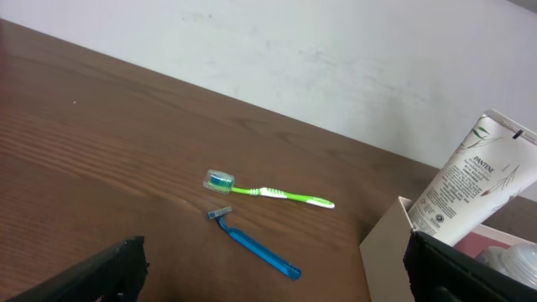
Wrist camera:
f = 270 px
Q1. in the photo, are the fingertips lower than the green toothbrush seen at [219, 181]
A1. Yep

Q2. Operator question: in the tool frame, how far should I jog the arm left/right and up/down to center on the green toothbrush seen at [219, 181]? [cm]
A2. 6.4 to the left, 11.1 down

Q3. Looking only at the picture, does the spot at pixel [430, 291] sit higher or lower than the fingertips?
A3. Lower

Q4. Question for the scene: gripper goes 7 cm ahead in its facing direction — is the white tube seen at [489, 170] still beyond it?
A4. Yep

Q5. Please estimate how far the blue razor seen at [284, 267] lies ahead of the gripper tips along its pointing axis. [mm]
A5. 128

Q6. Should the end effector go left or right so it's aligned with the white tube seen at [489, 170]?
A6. right

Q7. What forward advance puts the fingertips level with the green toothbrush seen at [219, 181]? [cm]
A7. 21.8

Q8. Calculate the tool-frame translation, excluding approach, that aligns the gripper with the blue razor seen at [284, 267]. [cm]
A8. 1.4 to the right, 15.7 down

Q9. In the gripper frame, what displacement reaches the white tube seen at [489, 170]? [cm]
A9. 18.6 to the right, 4.3 down, 12.8 forward

